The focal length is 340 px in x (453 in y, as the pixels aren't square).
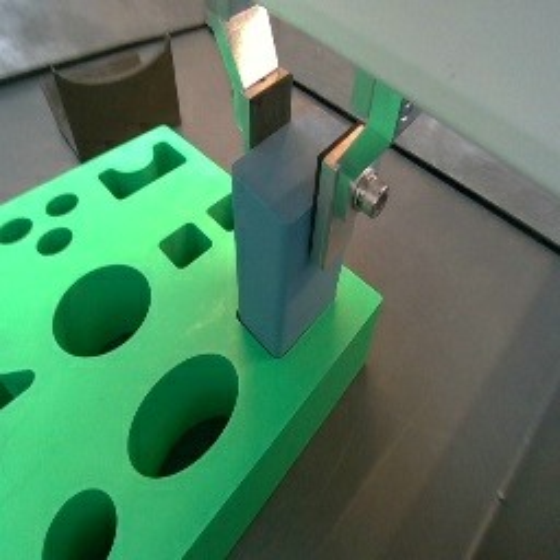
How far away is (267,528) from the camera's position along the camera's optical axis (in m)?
0.179

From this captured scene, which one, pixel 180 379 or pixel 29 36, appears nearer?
pixel 180 379

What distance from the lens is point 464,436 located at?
0.681 ft

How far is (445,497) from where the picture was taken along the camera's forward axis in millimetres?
188

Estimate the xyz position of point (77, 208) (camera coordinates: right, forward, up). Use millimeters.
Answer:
(-138, 240, 39)

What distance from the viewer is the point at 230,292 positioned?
201 mm

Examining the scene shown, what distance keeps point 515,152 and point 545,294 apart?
0.278 metres

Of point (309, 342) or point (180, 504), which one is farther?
point (309, 342)

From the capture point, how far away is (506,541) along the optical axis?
174 mm

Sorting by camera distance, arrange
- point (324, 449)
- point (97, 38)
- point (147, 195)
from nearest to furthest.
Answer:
point (324, 449) < point (147, 195) < point (97, 38)

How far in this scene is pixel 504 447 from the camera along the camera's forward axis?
20.4 cm

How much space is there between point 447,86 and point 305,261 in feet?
0.265

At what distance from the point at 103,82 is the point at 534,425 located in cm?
42.0

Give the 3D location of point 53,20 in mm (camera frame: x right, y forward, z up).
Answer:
(-323, 498, 288)

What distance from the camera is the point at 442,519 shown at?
182 millimetres

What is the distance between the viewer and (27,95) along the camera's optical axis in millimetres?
456

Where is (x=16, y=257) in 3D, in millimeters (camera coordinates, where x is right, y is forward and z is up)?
(-162, 214, 12)

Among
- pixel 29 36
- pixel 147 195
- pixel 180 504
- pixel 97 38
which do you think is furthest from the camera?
pixel 97 38

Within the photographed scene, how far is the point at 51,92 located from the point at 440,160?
0.443 meters

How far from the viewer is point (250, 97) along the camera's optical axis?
13.2 centimetres

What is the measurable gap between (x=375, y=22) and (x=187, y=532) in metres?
0.142

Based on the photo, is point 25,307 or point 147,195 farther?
point 147,195

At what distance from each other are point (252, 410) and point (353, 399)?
0.086 meters
